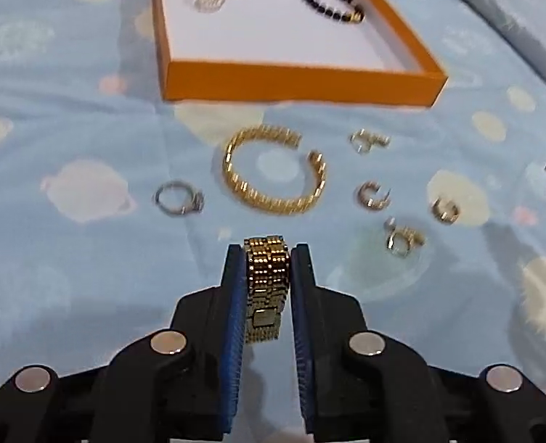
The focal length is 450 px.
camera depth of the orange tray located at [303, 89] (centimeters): 27.8
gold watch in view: Yep.
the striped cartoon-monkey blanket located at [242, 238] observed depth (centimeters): Can't see any striped cartoon-monkey blanket.
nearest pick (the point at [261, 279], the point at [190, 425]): point at [190, 425]
